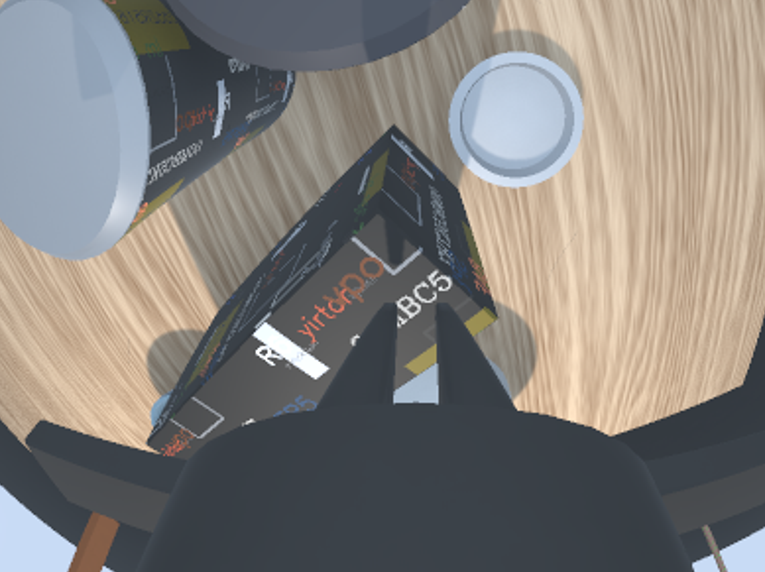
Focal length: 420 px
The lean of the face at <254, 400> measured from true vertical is 90 deg.
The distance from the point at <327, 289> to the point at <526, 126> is 125 mm.
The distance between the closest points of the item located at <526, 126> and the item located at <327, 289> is 11 mm.
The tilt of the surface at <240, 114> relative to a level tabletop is 90 deg.
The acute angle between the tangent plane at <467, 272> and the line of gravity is 0 deg.
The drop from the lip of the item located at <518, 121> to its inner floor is 7 mm.
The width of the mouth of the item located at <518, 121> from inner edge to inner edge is 52 mm.
